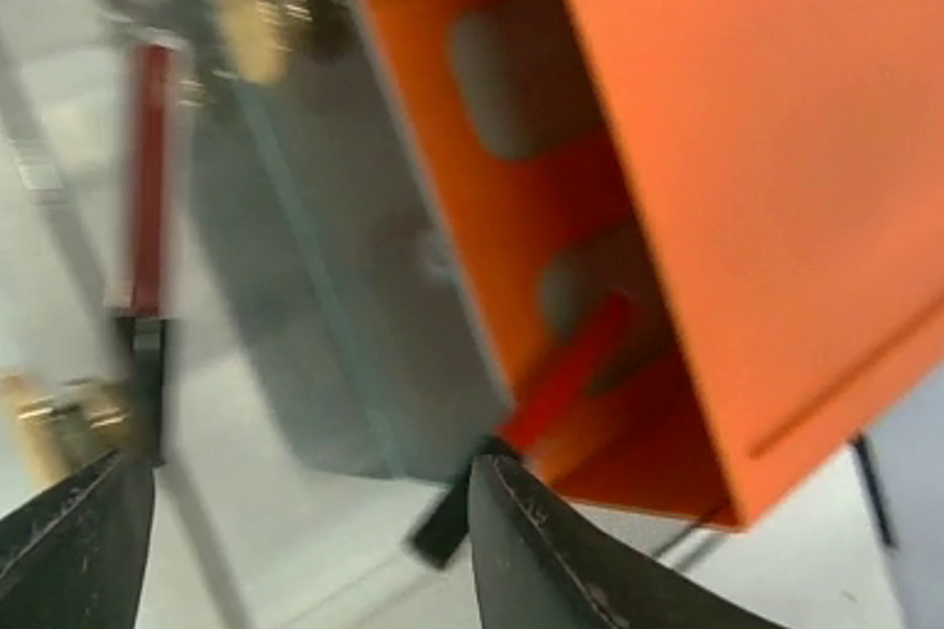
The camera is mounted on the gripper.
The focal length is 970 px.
**Right or left: which direction should I push the gold knob @ column 62, row 416 to close its gap with the photo's centre line? Return JSON.**
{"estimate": "right"}

**Viewed in portrait after a clockwise quarter-turn, does the orange box @ column 800, row 126 lie toward the bottom or top? Return JSON.**
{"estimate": "bottom"}

**Which side edge of the image is the gold knob @ column 62, row 416 close to, right or left? Return JSON.**
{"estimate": "left"}

